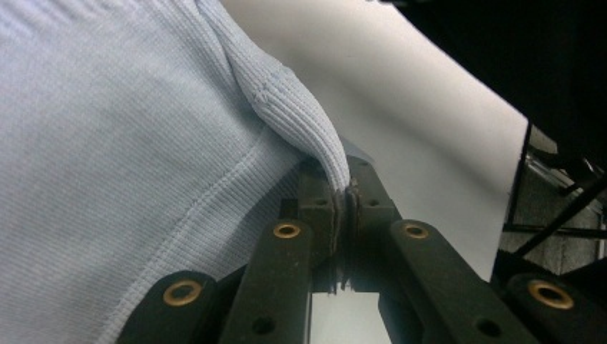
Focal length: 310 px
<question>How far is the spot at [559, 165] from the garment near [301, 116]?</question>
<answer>1.25 m</answer>
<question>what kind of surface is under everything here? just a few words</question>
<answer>a plain white tabletop</answer>
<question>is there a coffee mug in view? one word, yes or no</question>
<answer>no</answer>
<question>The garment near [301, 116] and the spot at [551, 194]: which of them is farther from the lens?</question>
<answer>the spot at [551, 194]</answer>
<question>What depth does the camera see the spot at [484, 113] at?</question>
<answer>0.23 m</answer>
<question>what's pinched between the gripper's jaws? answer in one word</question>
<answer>fabric</answer>
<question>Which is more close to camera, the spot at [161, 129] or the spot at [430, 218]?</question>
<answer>the spot at [161, 129]</answer>
